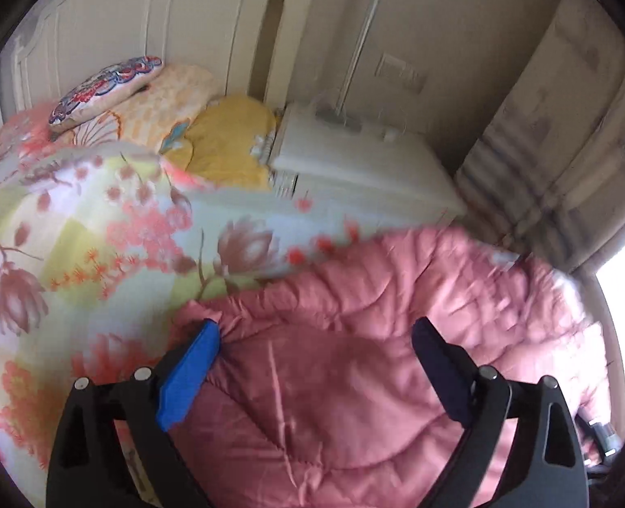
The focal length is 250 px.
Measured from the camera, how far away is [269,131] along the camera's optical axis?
596 millimetres

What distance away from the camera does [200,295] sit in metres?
0.15

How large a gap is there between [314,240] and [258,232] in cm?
4.6

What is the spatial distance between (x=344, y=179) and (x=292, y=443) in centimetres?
51.7

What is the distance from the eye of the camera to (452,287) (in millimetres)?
177

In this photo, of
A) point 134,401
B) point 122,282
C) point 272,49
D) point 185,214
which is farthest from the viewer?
point 272,49

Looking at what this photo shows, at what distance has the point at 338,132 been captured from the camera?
654 millimetres

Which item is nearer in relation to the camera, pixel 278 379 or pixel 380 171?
pixel 278 379

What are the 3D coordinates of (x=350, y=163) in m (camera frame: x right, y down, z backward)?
(0.089, -0.214, -0.567)

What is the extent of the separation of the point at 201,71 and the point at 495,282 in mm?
876

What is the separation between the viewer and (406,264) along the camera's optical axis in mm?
162

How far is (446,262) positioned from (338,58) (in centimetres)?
75.1

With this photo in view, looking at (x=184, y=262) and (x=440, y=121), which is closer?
(x=184, y=262)

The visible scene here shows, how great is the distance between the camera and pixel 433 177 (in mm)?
650

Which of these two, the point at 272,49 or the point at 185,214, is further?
the point at 272,49

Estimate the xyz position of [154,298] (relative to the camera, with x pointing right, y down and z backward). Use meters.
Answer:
(-0.106, 0.030, -0.143)

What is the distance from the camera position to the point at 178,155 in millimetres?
481

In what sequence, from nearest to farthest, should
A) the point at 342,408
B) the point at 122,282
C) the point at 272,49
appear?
the point at 342,408 → the point at 122,282 → the point at 272,49

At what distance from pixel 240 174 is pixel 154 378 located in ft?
1.60

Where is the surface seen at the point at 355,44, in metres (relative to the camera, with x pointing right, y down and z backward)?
(0.128, -0.637, -0.559)

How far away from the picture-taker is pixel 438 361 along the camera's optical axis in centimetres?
8.3

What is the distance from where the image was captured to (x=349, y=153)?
0.60 metres

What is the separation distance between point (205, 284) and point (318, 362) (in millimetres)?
93
